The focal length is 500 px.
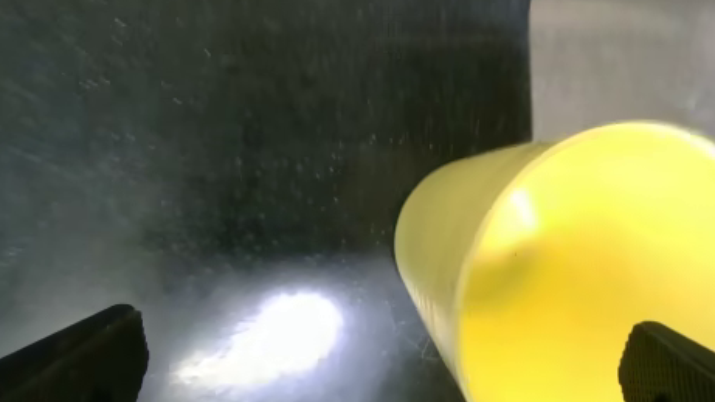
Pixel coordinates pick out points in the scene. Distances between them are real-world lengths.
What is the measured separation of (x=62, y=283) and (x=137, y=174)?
0.041 metres

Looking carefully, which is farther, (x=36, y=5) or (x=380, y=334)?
(x=380, y=334)

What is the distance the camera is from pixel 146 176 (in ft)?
0.514

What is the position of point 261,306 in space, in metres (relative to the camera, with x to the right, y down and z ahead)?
(-0.032, 0.035, 0.169)

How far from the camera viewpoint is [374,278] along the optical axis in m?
0.179

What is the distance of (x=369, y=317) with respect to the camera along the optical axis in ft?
0.590

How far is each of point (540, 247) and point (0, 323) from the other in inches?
6.90

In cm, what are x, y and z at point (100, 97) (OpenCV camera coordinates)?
(-7.9, -3.2, 15.3)

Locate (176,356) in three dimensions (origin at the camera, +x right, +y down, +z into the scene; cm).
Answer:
(-5.9, 5.1, 16.4)

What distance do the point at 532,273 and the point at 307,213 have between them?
0.264 feet

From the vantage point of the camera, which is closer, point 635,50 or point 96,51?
point 96,51

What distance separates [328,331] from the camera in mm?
176

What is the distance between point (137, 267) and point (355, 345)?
0.257ft

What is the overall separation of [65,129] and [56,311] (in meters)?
0.057

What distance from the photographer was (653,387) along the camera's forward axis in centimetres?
8.0

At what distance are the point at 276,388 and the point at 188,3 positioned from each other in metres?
0.130

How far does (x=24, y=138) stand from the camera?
0.151 meters

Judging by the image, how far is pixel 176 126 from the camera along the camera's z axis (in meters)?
0.158

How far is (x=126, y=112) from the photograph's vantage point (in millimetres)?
153

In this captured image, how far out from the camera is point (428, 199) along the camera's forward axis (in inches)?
6.03

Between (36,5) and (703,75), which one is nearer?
(36,5)
